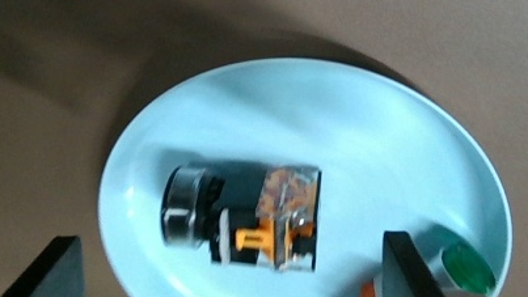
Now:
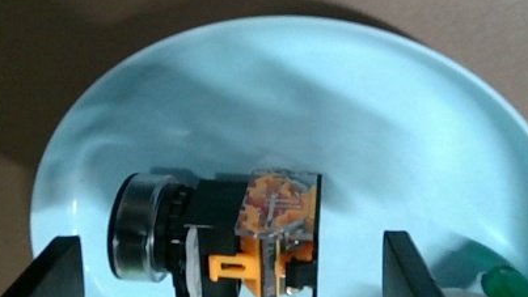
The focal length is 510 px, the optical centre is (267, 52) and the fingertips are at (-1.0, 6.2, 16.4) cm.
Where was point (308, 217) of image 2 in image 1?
[310, 204]
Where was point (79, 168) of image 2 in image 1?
[135, 161]
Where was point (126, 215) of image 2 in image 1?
[174, 198]
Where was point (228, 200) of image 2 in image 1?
[250, 189]
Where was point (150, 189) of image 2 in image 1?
[191, 179]
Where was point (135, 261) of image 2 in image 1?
[182, 231]
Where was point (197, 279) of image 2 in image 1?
[226, 247]
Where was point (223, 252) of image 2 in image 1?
[247, 228]
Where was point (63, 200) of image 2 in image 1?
[123, 186]
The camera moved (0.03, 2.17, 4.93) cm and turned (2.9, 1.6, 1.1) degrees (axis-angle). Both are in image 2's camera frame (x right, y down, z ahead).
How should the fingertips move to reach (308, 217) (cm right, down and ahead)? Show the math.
Match in image 1: (310, 204)
Lens distortion: small
Without the rotation = (310, 204) rotated by (-2.9, -1.6, -1.1) degrees = (299, 231)
Disparity in y = 231 - 217 = 14 px
Pixels from centre = 231 - 52 = 179 px
Depth = (focal length * move down - pixels from centre * move ahead) / disparity = (510 * 2.17 - 179 * 4.93) / 14 = (1106.7 - 882.47) / 14 = 224.23 / 14 = 16.0 cm
Right of the camera = (x - centre x) * depth / focal length = (308 - 267) * 16.0 / 510 = 1.3 cm
Down from the camera = (y - centre y) * depth / focal length = (217 - 52) * 16.0 / 510 = 5.2 cm
From the fingertips = (right, down, depth) - fingertips = (1.3, 5.2, 16.0) - (-1.0, 6.2, 16.4) = (2.3, -1.0, -0.4) cm
Would the fingertips close on that exact spot? maybe
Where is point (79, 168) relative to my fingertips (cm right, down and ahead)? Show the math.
Match in image 1: (135, 161)
Lens distortion: small
Without the rotation = (135, 161) rotated by (-2.9, -1.6, -1.1) degrees = (120, 192)
Disparity in x = 120 - 79 = 41 px
Pixels from centre = 120 - 267 = -147 px
Depth = (focal length * move right - pixels from centre * move ahead) / disparity = (510 * 0.03 - (-147) * 4.93) / 41 = (15.3 - (-724.71)) / 41 = 740.01 / 41 = 18.0 cm
Right of the camera = (x - centre x) * depth / focal length = (79 - 267) * 18.0 / 510 = -6.6 cm
Down from the camera = (y - centre y) * depth / focal length = (168 - 52) * 18.0 / 510 = 4.1 cm
From the fingertips = (right, down, depth) - fingertips = (-6.6, 4.1, 18.0) - (-1.0, 6.2, 16.4) = (-5.6, -2.1, 1.6) cm
Would the fingertips close on that exact spot? no
